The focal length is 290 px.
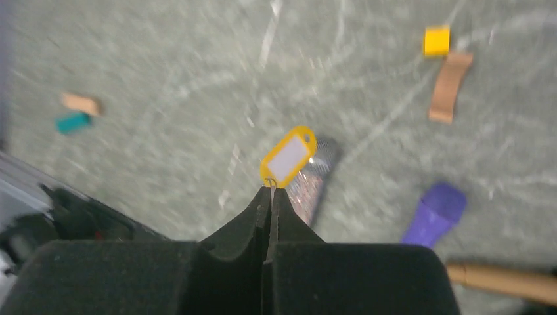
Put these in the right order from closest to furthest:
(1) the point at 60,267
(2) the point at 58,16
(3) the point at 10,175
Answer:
(1) the point at 60,267 < (2) the point at 58,16 < (3) the point at 10,175

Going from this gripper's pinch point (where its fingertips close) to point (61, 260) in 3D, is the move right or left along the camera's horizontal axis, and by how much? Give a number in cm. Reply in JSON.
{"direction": "left", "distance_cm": 1.9}

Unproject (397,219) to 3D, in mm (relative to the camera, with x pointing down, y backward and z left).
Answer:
(87, -391, -157)

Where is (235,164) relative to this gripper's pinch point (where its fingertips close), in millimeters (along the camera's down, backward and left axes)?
(-6, -299, 70)

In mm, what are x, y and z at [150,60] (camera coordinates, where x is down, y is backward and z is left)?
(-155, -458, 215)

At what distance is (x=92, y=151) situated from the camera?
20.95 inches

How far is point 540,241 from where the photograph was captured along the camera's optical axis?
346 mm

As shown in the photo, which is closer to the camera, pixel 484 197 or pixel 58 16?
pixel 484 197

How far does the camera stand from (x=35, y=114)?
21.97 inches

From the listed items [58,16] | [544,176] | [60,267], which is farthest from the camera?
[58,16]

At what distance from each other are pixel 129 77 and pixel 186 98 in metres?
0.114

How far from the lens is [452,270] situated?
0.358 meters

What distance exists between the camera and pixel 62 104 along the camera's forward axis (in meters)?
0.533

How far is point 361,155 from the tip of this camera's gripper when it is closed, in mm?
266

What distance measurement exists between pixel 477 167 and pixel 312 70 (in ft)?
0.797

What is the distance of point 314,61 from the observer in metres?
0.384

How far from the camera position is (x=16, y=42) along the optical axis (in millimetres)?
537

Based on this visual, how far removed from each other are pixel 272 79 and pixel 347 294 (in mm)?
397

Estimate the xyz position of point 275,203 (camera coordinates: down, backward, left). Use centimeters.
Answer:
(1.9, -11.7, 0.3)

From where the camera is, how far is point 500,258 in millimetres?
363

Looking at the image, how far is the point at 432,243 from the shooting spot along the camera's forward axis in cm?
35.0

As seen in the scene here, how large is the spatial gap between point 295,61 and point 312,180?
0.164 metres

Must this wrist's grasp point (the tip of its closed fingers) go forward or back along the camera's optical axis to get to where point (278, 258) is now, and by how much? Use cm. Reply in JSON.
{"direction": "back", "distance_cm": 11.7}

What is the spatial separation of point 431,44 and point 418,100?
0.218ft

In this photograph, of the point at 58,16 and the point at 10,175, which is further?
the point at 10,175

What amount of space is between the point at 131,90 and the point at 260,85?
0.236 meters
